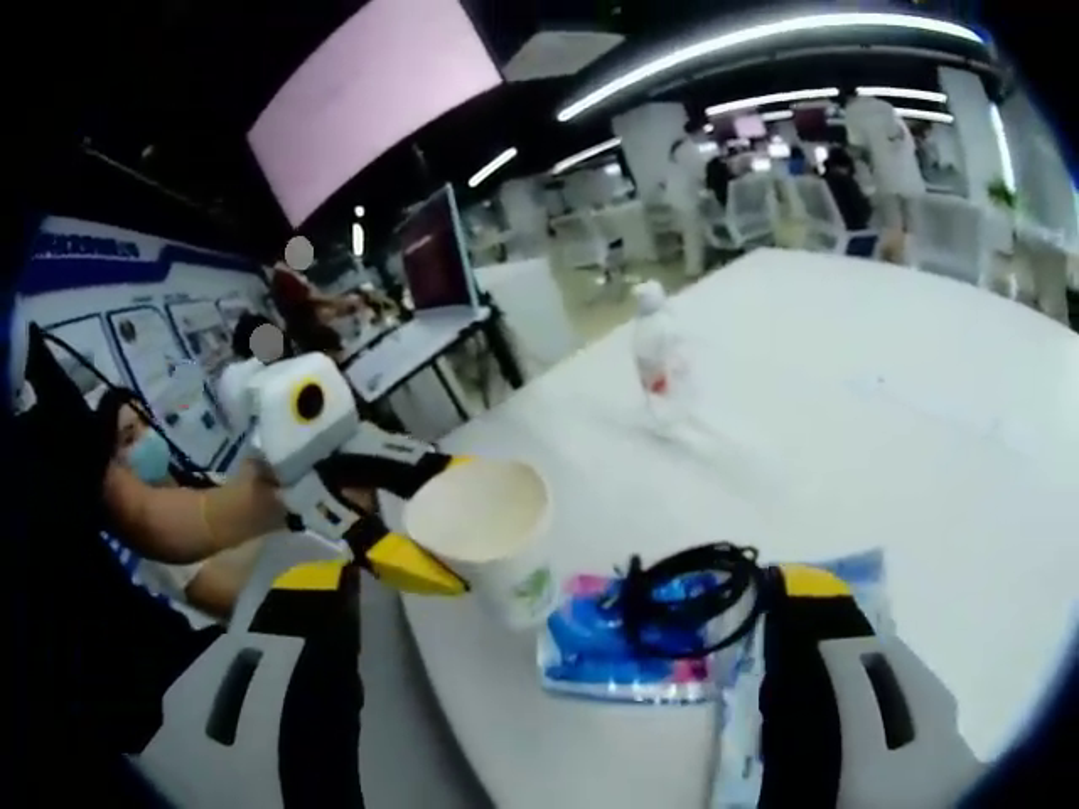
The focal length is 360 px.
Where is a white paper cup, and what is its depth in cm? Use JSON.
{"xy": [481, 514], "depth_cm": 15.6}
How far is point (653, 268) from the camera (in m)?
3.451
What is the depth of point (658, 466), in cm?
37.6
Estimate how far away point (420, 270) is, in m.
0.704
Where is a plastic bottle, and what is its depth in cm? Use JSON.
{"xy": [661, 354], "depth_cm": 34.0}
